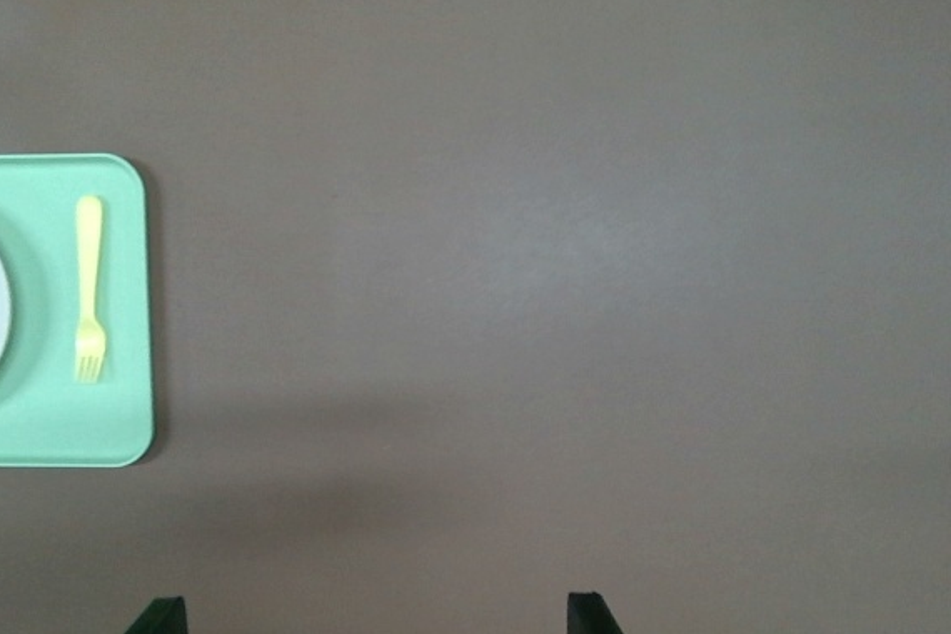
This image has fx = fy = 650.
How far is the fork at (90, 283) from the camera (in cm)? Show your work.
True span ≈ 16.0 cm
Edge pixels: (90, 196), (90, 382)
Span in the image = 382 - 196 = 186 px
Depth = focal length * true span / span in the image = 650 * 16.0 / 186 = 55.9 cm
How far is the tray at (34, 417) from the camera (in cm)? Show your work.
True span ≈ 26.7 cm
Edge pixels: (18, 155), (18, 464)
Span in the image = 464 - 155 = 309 px
Depth = focal length * true span / span in the image = 650 * 26.7 / 309 = 56.2 cm
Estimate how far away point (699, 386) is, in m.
0.540
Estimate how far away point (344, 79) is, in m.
0.532
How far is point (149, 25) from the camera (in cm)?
53.5
